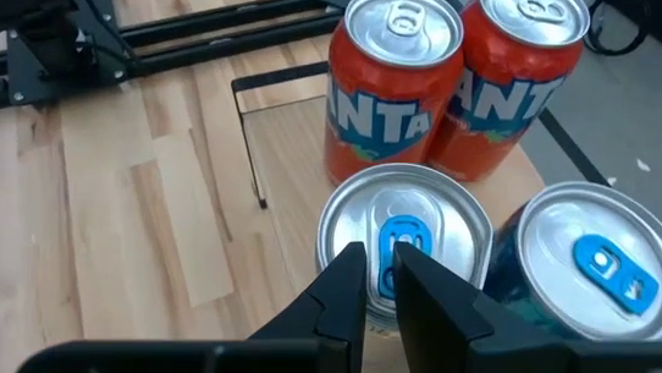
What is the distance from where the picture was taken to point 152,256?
39.6cm

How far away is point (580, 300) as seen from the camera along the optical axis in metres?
0.109

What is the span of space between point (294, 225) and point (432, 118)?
0.380ft

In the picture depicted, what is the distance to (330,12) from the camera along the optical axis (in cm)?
55.6

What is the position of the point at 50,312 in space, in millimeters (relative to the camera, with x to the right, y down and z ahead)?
(-255, 115, 367)

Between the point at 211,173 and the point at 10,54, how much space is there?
0.945 ft

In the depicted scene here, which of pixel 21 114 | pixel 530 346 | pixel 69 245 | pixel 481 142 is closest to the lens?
pixel 530 346

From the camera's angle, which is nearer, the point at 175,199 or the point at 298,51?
the point at 175,199

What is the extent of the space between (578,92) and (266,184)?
1.854 metres

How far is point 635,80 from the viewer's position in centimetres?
174.2

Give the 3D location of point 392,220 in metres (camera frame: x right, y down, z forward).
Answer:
(0.019, 0.010, 0.119)

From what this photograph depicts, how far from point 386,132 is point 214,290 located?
266 millimetres

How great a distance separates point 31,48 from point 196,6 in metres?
0.213

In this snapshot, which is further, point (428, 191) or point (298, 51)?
point (298, 51)

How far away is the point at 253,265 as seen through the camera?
0.396 m

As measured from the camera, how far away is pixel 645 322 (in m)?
0.108

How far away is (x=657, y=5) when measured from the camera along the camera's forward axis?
1.797 m

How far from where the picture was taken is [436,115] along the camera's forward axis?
7.73 inches

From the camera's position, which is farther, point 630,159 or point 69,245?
point 630,159

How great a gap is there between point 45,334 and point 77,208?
4.87 inches

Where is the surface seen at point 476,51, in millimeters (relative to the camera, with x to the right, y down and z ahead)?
(71, -65, 190)

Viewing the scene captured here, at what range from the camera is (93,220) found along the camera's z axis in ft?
1.347

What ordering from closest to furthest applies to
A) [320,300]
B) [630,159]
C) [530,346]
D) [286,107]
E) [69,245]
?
1. [530,346]
2. [320,300]
3. [286,107]
4. [69,245]
5. [630,159]
